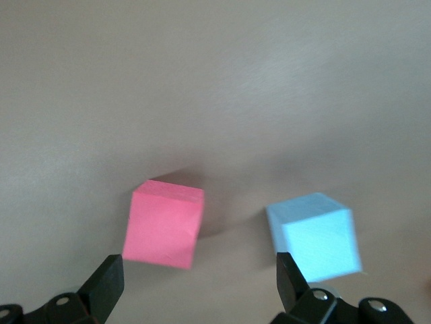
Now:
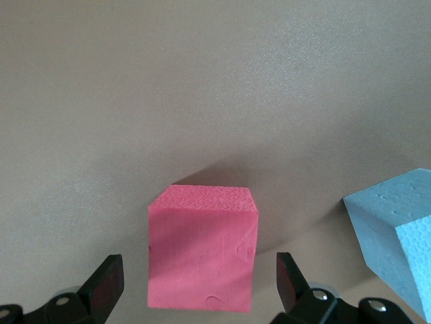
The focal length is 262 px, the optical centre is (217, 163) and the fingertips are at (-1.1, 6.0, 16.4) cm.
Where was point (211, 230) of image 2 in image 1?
[171, 213]
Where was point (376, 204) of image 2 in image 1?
[281, 211]
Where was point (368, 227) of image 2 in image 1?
[276, 226]
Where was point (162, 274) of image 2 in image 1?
[135, 238]
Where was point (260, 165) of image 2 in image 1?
[213, 175]
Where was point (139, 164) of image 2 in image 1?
[127, 161]
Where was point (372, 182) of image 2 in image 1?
[286, 197]
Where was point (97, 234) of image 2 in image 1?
[87, 208]
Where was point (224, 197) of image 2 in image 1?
[184, 193]
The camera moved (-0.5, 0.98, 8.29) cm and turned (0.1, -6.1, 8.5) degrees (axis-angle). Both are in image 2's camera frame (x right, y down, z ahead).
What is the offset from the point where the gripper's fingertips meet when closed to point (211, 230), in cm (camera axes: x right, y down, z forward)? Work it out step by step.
In image 1: (171, 213)
Lens distortion: small
Corrected for the turn = (171, 213) rotated by (-0.1, 6.1, -8.5) degrees = (207, 217)
Parallax in y = 217 - 230 = -13 px
Pixels from centre = 217 - 163 = 54 px
Depth = (focal length · move down - pixels from centre · move ahead) / parallax = (262 · 0.98 - 54 · 8.29) / (-13) = (256.76 - 447.66) / (-13) = -190.9 / (-13) = 14.7 cm
Right of the camera = (x - centre x) · depth / focal length = (211 - 217) · 14.7 / 262 = -0.3 cm
Down from the camera = (y - centre y) · depth / focal length = (230 - 163) · 14.7 / 262 = 3.8 cm
Offset = (right, down, depth) - fingertips = (-0.3, 3.8, 14.7) - (-1.1, 6.0, 16.4) = (0.8, -2.2, -1.7) cm
Between the fingers? no
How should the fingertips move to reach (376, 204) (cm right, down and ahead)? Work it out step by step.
In image 1: (281, 211)
Lens distortion: small
Corrected for the turn = (281, 211) rotated by (-0.1, 6.1, -8.5) degrees = (318, 201)
Parallax in x = 318 - 376 = -58 px
Pixels from centre = 318 - 217 = 101 px
Depth = (focal length · move right - pixels from centre · move ahead) / parallax = (262 · (-0.5) - 101 · 8.29) / (-58) = (-131 - 837.29) / (-58) = -968.29 / (-58) = 16.7 cm
Right of the camera ≈ 10.3 cm
Down from the camera ≈ 2.7 cm
Offset = (right, down, depth) - fingertips = (10.3, 2.7, 16.7) - (-1.1, 6.0, 16.4) = (11.4, -3.3, 0.3) cm
Between the fingers? no
